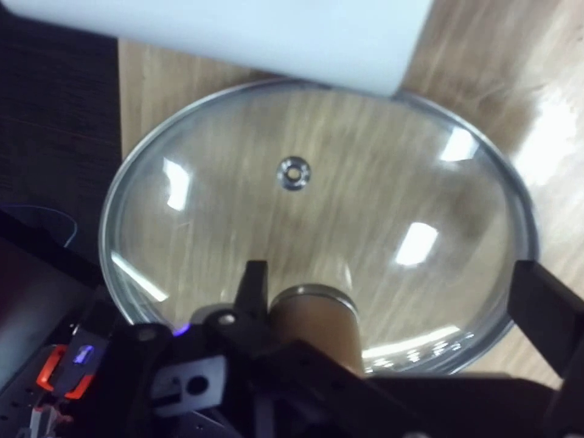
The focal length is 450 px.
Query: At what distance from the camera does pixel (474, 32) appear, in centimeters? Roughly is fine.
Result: It's roughly 13 cm from the lens.
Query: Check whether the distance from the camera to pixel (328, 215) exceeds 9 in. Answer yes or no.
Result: No
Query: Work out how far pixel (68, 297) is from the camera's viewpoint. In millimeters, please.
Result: That's 254 mm.
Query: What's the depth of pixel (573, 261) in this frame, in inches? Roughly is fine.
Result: About 7 in.
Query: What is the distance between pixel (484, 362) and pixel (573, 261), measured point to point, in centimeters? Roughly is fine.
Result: Around 8 cm, point to point.
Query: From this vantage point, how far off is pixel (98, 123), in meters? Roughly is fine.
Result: I'd estimate 1.00 m.
